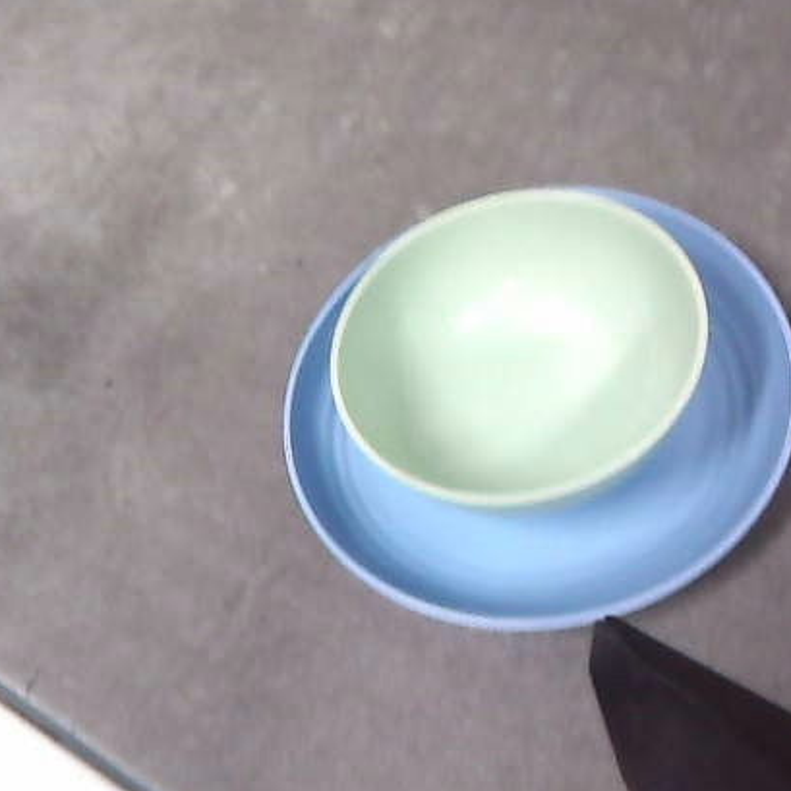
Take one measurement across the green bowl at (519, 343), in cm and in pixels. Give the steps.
True size ≈ 13.8 cm
Opposite edges: (333, 348), (704, 348)
Size in pixels = 704 − 333 = 371 px
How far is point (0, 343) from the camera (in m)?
0.527
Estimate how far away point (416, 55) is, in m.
0.504
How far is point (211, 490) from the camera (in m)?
0.420
